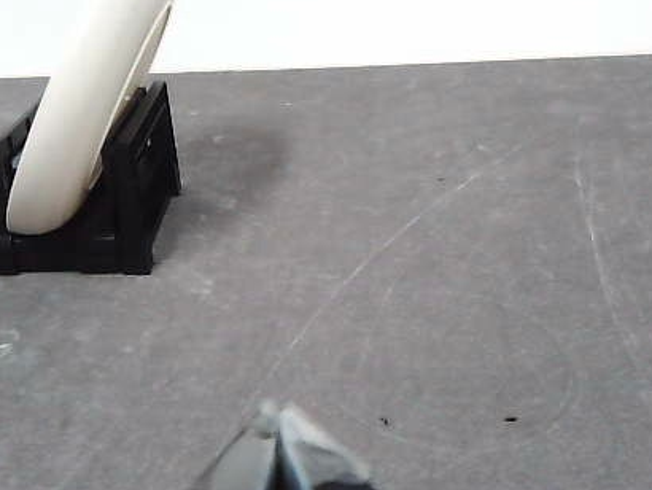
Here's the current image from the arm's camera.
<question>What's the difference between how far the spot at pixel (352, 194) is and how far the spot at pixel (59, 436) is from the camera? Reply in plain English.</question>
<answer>19.7 cm, approximately.</answer>
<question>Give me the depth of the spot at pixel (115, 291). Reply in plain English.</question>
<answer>That's 39.4 cm.</answer>
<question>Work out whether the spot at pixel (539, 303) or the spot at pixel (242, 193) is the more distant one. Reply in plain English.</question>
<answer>The spot at pixel (242, 193) is the more distant one.</answer>
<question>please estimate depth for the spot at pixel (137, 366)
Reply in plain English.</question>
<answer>Roughly 33.7 cm.</answer>
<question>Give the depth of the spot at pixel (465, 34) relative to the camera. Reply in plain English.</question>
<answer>It's about 74.0 cm away.</answer>
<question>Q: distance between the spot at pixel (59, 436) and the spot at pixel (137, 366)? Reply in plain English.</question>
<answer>My estimate is 5.2 cm.</answer>
